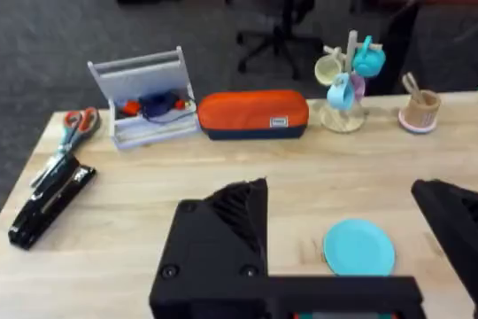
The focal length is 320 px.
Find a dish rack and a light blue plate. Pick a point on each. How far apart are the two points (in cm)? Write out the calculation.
Dish rack: pixel (133, 78), depth ≈ 68.8 cm
Light blue plate: pixel (357, 244), depth ≈ 54.3 cm
Offset in the image plane ≈ 54.0 cm
Depth offset = 68.8 - 54.3 = 14.5 cm
Total distance = √(offset in the image plane² + depth offset²) = √(54.0² + 14.5²) = 55.9 cm
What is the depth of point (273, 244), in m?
0.552
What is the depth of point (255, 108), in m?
0.656
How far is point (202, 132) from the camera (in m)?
0.723
